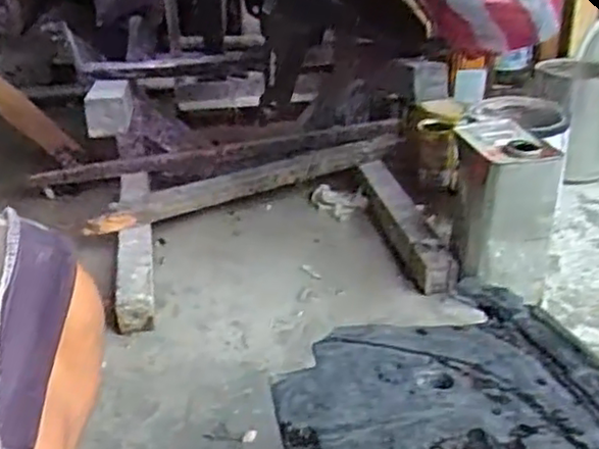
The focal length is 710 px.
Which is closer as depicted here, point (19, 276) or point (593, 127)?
point (19, 276)

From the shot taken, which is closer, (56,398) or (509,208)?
(56,398)

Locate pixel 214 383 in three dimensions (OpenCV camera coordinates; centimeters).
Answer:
(-10.7, 20.1, 89.5)

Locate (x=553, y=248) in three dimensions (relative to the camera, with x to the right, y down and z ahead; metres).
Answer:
(0.420, 0.040, 1.168)

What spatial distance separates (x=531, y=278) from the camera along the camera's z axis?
1016 mm

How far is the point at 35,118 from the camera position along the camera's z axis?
4.680 feet

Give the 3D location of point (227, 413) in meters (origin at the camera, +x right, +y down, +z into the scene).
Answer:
(-0.087, 0.228, 0.852)

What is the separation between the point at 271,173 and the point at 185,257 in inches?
10.04

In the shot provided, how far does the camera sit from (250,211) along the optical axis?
1.265 meters

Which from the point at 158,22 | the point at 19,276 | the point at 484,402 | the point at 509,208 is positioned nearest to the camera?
the point at 19,276

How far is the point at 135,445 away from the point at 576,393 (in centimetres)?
49.5

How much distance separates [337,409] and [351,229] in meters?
0.722

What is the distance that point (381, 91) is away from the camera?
1379 millimetres

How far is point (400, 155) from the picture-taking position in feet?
4.488

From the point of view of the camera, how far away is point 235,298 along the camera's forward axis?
1042mm

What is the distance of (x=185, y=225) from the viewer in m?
1.223

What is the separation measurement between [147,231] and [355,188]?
0.401m

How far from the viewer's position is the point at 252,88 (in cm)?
158.6

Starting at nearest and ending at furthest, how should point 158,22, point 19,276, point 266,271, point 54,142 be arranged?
1. point 19,276
2. point 266,271
3. point 54,142
4. point 158,22

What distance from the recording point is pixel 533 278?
3.329 feet

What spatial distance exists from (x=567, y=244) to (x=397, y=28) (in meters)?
0.470

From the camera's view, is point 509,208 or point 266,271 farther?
point 266,271

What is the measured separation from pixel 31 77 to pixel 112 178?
0.618 metres
